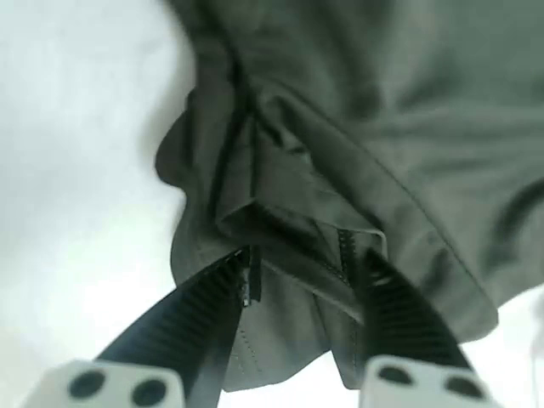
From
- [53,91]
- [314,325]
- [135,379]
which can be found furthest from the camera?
[314,325]

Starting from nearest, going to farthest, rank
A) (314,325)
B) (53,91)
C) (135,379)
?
(135,379)
(53,91)
(314,325)

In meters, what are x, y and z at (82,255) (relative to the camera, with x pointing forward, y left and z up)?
(0.144, 0.074, -0.019)

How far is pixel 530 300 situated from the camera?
0.177m

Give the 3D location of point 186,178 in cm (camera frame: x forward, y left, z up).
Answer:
(13.7, 3.4, 0.9)

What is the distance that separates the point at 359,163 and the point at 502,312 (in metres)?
0.103

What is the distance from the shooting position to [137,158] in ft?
0.454

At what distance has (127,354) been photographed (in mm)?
81

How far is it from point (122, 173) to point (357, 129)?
0.086 meters

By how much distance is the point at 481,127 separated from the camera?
0.149 metres

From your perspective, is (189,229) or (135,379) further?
(189,229)

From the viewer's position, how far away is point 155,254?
0.485 feet

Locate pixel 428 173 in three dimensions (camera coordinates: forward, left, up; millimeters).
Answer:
(148, -57, 12)

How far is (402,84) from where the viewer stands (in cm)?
13.7

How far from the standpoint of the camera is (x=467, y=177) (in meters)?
0.153

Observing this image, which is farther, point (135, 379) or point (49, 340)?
point (49, 340)

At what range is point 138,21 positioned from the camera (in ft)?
0.420

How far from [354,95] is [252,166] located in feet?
0.144

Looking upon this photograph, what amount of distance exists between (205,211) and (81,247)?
4.9 cm

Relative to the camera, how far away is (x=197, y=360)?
3.24 inches

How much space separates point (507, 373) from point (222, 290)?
160 millimetres
